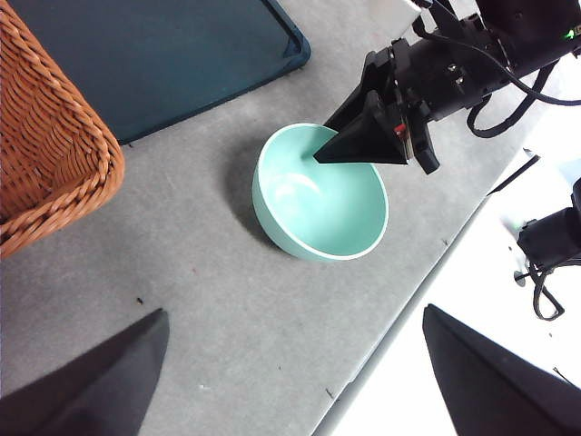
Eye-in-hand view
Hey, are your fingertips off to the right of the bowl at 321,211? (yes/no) no
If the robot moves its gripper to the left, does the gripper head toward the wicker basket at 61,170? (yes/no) yes
